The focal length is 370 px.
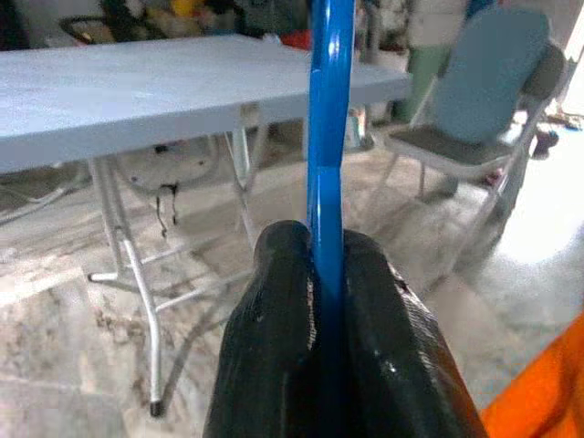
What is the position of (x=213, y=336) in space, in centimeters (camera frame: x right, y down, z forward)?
(-23.2, 34.7, 107.3)

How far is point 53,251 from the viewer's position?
1363mm

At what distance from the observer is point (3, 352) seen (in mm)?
1006

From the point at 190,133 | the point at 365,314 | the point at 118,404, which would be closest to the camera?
the point at 365,314

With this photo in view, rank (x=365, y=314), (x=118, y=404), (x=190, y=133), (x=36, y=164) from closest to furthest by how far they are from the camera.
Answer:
(x=365, y=314), (x=36, y=164), (x=190, y=133), (x=118, y=404)

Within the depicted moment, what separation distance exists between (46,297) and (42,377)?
0.998ft

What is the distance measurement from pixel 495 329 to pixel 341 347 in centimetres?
127.5

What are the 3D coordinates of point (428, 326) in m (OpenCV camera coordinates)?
(0.023, 0.019, 0.064)

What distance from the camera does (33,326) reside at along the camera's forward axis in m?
1.079

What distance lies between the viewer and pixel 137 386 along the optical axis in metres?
0.935

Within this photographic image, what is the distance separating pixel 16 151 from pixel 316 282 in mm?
481

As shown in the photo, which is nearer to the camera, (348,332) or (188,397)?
(348,332)

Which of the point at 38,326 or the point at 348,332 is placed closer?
the point at 348,332

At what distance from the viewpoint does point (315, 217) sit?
3.14 inches

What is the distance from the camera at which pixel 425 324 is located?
6.4cm

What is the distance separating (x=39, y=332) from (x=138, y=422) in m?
0.444

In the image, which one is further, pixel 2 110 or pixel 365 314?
pixel 2 110

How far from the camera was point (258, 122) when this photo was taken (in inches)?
22.82

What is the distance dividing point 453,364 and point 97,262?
1460mm

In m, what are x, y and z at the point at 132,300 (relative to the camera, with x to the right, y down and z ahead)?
(-0.514, 0.267, 1.173)

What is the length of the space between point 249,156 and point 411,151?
593mm

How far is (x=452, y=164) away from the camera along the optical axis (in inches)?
46.66

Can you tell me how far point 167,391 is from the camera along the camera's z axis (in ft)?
3.043
